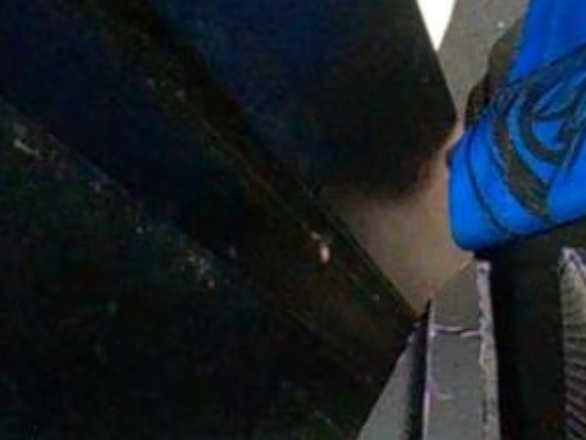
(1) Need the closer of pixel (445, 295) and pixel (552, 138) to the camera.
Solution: pixel (445, 295)
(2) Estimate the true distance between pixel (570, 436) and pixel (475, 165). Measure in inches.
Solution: 2.4 inches
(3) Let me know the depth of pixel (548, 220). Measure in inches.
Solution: 4.9 inches
